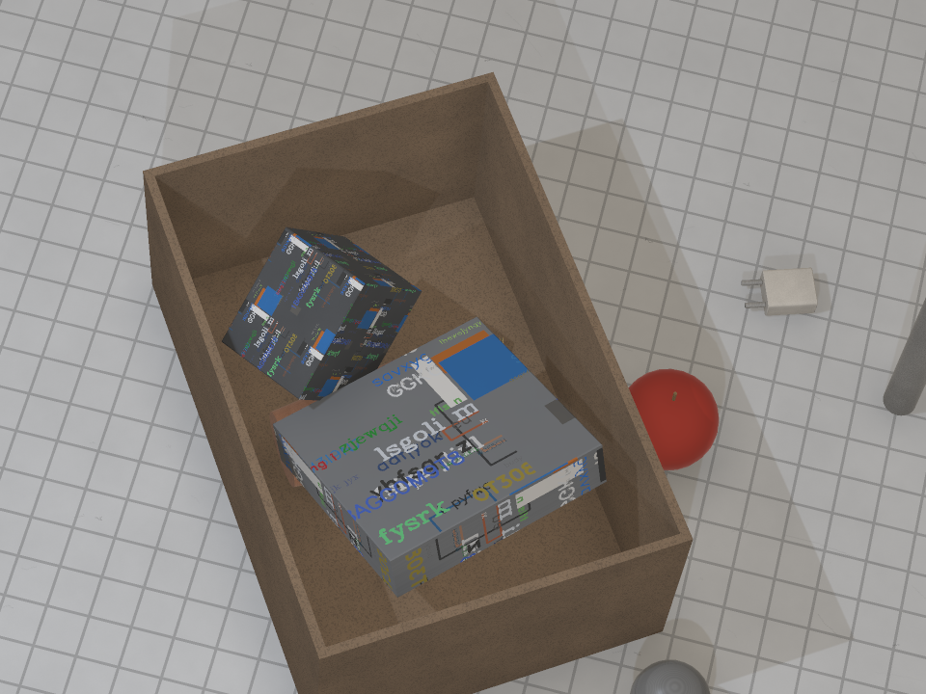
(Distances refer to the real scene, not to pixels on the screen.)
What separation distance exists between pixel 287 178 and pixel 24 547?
0.32m

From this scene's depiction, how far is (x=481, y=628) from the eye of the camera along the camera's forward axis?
1931 mm

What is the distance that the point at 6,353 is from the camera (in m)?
2.14

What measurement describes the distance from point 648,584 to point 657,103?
1.512ft

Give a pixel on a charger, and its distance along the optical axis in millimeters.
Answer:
(785, 291), 2183 millimeters

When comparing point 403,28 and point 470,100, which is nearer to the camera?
point 470,100

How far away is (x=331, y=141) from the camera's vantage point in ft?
6.78

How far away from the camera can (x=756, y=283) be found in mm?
2193

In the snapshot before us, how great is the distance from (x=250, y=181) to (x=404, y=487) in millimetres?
275

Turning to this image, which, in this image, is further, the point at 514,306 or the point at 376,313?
the point at 514,306

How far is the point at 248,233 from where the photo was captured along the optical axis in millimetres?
2145

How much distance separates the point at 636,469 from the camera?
1988 mm

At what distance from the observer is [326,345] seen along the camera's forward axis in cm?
197.4

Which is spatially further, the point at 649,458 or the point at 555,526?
the point at 555,526

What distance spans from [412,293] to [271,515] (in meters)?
0.21

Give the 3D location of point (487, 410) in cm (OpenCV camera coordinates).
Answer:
(1.7, 4.3, 198.3)

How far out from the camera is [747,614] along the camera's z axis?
2.08 m

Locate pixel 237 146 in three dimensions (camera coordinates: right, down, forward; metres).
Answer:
(-0.157, -0.140, 2.037)
